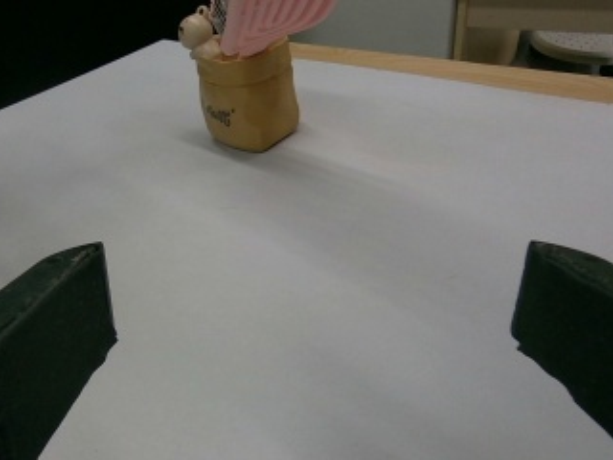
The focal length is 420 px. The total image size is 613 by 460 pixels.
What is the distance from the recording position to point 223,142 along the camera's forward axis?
13.69 inches

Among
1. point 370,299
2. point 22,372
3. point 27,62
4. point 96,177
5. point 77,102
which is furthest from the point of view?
point 27,62

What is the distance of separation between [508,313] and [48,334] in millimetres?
192

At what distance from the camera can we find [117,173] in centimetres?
34.7

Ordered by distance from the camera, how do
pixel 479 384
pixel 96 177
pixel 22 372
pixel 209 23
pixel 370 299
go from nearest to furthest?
1. pixel 22 372
2. pixel 479 384
3. pixel 370 299
4. pixel 209 23
5. pixel 96 177

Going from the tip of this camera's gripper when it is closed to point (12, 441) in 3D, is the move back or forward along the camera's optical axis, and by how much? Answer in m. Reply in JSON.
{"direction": "back", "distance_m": 0.057}

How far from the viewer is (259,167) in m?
0.325

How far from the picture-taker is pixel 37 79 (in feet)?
2.764

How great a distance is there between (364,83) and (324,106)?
0.058m

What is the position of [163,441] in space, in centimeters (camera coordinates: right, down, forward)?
(-6.0, 8.8, 16.9)

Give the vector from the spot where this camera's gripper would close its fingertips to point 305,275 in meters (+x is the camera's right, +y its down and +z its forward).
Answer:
(-0.001, 0.018, 0.120)

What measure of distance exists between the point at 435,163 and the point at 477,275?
107 millimetres

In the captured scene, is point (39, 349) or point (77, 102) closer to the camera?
point (39, 349)

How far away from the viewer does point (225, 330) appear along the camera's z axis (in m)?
0.209

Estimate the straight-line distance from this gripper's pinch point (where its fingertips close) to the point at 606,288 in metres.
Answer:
0.064

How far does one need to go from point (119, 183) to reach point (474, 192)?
269 mm

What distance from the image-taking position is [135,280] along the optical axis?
244mm

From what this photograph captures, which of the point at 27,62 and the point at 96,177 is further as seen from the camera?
the point at 27,62

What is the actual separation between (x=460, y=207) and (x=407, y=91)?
0.586 ft

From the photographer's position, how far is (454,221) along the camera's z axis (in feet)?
0.826

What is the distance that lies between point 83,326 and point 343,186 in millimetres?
234

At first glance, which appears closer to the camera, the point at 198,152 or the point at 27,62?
the point at 198,152

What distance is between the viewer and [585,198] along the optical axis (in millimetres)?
253

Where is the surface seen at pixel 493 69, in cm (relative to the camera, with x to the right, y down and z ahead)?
(19.4, -16.7, 44.9)

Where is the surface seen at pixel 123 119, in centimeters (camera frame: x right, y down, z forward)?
(-19.8, -11.9, 43.5)

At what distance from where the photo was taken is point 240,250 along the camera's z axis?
25.5 cm

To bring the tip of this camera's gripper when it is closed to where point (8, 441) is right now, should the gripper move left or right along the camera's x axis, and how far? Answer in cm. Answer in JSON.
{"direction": "left", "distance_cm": 4.1}
